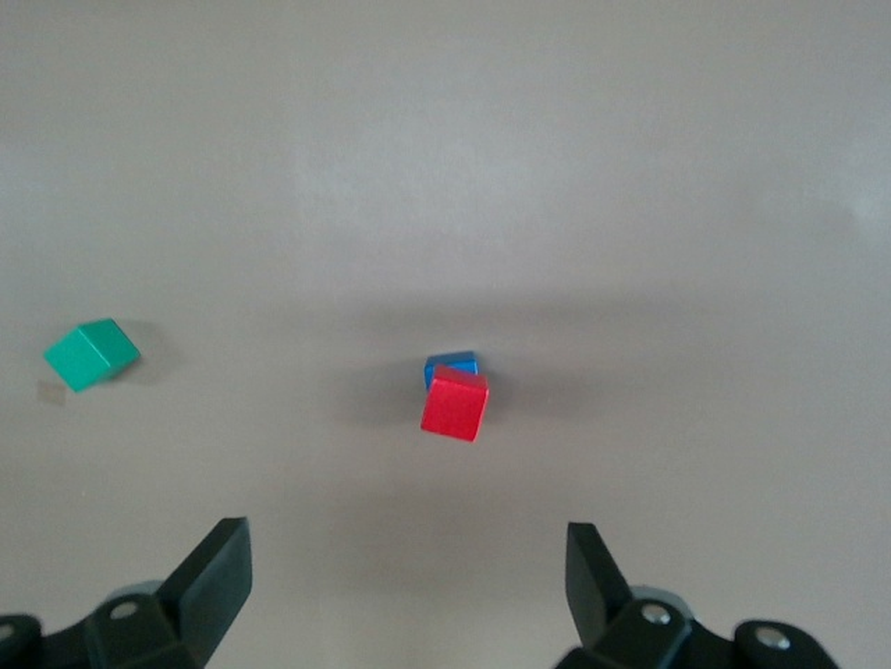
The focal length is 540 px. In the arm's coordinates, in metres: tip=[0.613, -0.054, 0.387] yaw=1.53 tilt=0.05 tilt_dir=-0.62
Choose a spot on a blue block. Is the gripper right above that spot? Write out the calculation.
Blue block: pixel (462, 361)
Where the gripper would land: (444, 335)
Offset right in the image: about 0.018 m
Offset up in the image: about -0.020 m
Image right, in the arm's axes = (cos(yaw), sin(yaw)) = (cos(1.53), sin(1.53)) = (0.041, 0.999)
Image up, in the arm's axes = (-sin(yaw), cos(yaw)) = (-0.999, 0.041)
Move = offset right * image right + offset up * image up = 0.018 * (0.041, 0.999) + (-0.020) * (-0.999, 0.041) = (0.021, 0.017) m
New position = tip + move = (0.613, -0.054) + (0.021, 0.017) = (0.634, -0.037) m
Length of the move = sqrt(0.021^2 + 0.017^2) = 0.027 m
Lined up (within 0.02 m)? 0.027 >= 0.02, so no
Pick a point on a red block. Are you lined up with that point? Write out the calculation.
Red block: pixel (460, 393)
Where the gripper would land: (444, 335)
Offset right in the image: about 0.015 m
Offset up in the image: about -0.035 m
Image right, in the arm's axes = (cos(yaw), sin(yaw)) = (cos(1.53), sin(1.53)) = (0.041, 0.999)
Image up, in the arm's axes = (-sin(yaw), cos(yaw)) = (-0.999, 0.041)
Move = offset right * image right + offset up * image up = 0.015 * (0.041, 0.999) + (-0.035) * (-0.999, 0.041) = (0.036, 0.014) m
New position = tip + move = (0.613, -0.054) + (0.036, 0.014) = (0.649, -0.040) m
Length of the move = sqrt(0.036^2 + 0.014^2) = 0.039 m
Lined up (within 0.02 m)? 0.039 >= 0.02, so no
